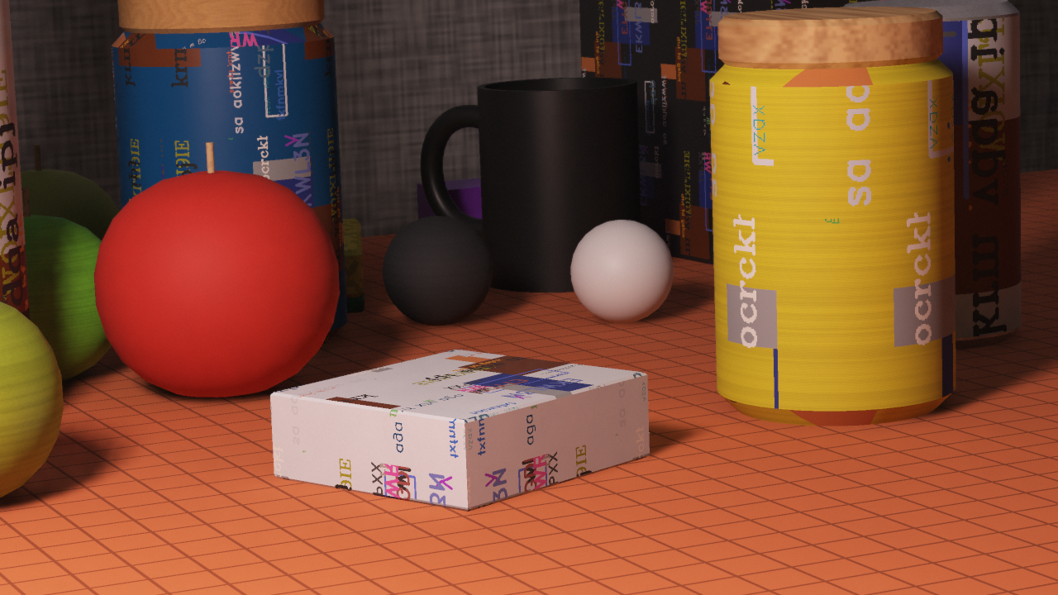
Question: Guess how far the ball located at <621, 271> is from the lens.
Answer: roughly 100.0 centimeters

Question: Would you say the box located at <460, 427> lies more than 100 centimeters from where the camera is? Answer yes or no.
Answer: no

Question: Which is further off, the point at <729, 3> or the jar located at <833, 215>?
Answer: the point at <729, 3>

